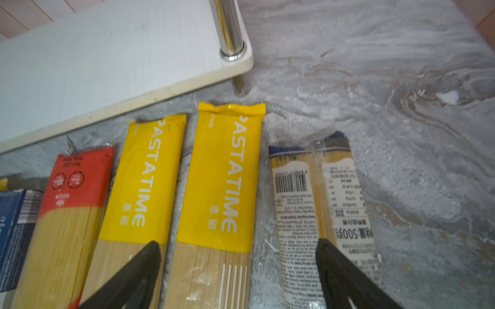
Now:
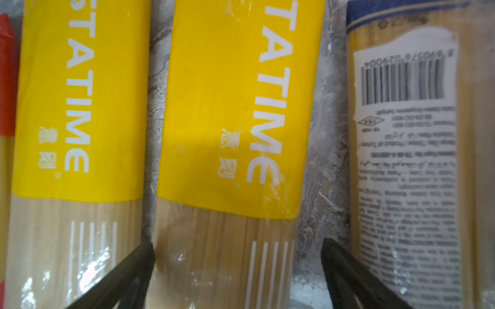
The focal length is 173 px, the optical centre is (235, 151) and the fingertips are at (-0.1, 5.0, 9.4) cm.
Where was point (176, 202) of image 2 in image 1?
[185, 242]
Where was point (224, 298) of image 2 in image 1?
[207, 299]
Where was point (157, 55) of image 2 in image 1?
[182, 164]
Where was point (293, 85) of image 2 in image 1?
[242, 184]
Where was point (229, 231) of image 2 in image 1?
[211, 258]
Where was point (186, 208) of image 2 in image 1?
[190, 245]
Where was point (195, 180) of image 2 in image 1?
[196, 230]
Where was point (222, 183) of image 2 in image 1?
[209, 232]
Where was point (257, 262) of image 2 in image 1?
[225, 277]
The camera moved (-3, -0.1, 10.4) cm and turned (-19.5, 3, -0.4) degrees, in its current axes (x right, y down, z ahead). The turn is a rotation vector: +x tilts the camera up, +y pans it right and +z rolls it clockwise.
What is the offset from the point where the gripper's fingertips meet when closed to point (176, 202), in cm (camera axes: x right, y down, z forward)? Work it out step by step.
In image 1: (185, 242)
Lens distortion: small, but non-square pixels can throw off triangulation
Depth ≈ 9.2 cm
Right of the camera ≈ -3.1 cm
Down from the camera ≈ 2.5 cm
Offset = (right, down, depth) - fingertips = (-3.1, 2.5, 9.2) - (-0.1, 5.0, 9.4) = (-3.0, -2.5, -0.2) cm
Between the fingers? no
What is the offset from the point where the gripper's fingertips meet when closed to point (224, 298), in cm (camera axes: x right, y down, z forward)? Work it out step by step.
In image 1: (207, 299)
Lens distortion: small
Without the rotation = (207, 299) rotated by (19.5, -3, 0.4) degrees = (203, 218)
Disparity in y = 218 - 298 = -80 px
Pixels from centre = 218 - 151 = 67 px
Depth = (focal length * move down - pixels from centre * move ahead) / disparity = (173 * (-0.1) - 67 * 10.4) / (-80) = (-17.3 - 696.8) / (-80) = -714.1 / (-80) = 8.9 cm
Right of the camera ≈ -0.6 cm
Down from the camera ≈ 7.1 cm
Offset = (right, down, depth) - fingertips = (-0.6, 7.1, 8.9) - (-0.1, 5.0, 9.4) = (-0.5, 2.1, -0.5) cm
Between the fingers? maybe
